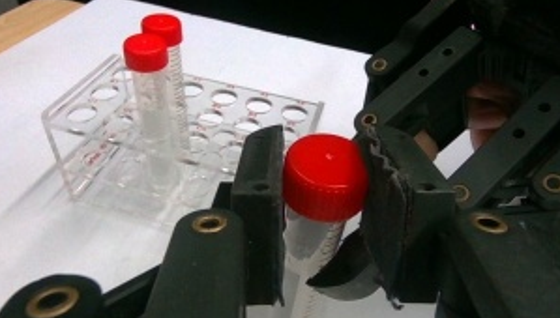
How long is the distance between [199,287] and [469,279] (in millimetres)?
40

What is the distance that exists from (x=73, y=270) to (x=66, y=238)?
2.6 centimetres

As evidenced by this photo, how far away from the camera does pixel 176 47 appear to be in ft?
0.73

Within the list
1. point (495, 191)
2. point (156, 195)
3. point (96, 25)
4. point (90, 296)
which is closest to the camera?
point (90, 296)

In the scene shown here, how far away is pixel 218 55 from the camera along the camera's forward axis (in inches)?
17.21

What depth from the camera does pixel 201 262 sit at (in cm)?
6.1

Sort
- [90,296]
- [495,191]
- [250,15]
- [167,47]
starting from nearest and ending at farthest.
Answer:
[90,296], [495,191], [167,47], [250,15]

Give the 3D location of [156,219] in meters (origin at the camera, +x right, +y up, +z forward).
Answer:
(-0.083, -0.041, 0.277)

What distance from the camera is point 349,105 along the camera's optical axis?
1.275 ft

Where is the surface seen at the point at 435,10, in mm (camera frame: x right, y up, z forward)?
(55, 52, 140)

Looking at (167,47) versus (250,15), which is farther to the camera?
(250,15)

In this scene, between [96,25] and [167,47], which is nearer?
[167,47]

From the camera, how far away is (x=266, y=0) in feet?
3.25

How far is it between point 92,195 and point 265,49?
0.821ft

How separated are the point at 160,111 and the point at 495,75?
0.16m

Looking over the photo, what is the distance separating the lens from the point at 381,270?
9.5cm

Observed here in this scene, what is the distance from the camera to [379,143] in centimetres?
9.0

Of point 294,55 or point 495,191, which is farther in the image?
point 294,55

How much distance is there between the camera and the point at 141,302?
6.6 cm

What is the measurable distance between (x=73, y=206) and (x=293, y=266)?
0.21 m

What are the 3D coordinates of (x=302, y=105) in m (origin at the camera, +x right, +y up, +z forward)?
(0.015, 0.035, 0.267)

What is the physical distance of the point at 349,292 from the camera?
0.12m

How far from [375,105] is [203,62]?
319 millimetres
